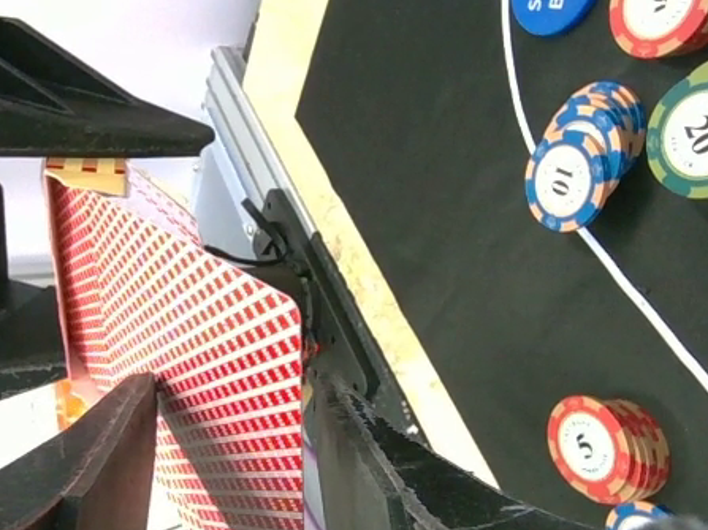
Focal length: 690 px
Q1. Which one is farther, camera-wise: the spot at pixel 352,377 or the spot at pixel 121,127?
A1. spot at pixel 352,377

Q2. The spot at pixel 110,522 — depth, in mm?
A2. 83

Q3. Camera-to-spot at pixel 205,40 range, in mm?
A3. 665

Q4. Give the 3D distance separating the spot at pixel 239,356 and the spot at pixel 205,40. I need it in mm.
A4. 613

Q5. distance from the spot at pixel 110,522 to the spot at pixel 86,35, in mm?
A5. 619

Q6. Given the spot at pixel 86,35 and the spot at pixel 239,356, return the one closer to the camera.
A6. spot at pixel 239,356

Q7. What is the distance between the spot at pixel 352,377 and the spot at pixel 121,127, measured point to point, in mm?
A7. 314

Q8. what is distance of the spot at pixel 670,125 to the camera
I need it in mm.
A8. 249

